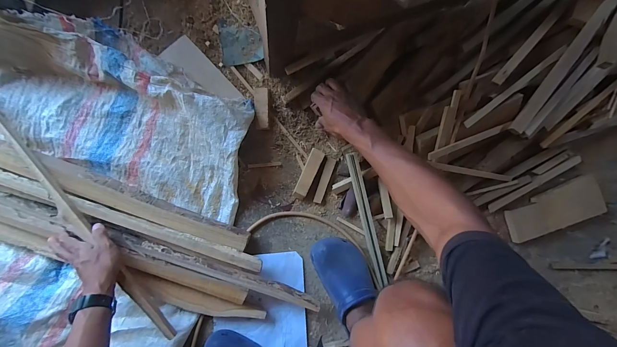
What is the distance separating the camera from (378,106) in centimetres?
62.1

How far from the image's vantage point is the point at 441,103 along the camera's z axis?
59.4cm

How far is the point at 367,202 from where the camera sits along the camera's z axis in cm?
60.7

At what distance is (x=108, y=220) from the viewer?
53.6cm

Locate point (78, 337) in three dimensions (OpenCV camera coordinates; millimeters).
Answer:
(-328, 234, 386)

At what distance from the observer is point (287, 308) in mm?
623

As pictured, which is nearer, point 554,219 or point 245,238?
point 245,238

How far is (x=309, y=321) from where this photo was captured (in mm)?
627

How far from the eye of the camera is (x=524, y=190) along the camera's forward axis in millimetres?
688

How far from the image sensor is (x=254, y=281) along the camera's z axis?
0.56 meters

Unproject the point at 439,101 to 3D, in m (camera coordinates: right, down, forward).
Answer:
(0.291, -0.161, 0.603)

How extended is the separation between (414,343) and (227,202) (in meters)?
0.48

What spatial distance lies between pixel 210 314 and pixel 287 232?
0.23m

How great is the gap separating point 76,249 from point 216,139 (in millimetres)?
317

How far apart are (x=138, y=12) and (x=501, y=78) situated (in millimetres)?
805

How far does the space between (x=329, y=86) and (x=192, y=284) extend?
1.632 feet

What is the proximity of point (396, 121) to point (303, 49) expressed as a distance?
262mm

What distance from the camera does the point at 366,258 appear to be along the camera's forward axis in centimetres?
64.3

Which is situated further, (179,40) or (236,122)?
(179,40)

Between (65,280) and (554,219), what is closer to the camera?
(65,280)

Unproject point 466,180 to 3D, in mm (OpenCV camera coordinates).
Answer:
(374, 16, 640)
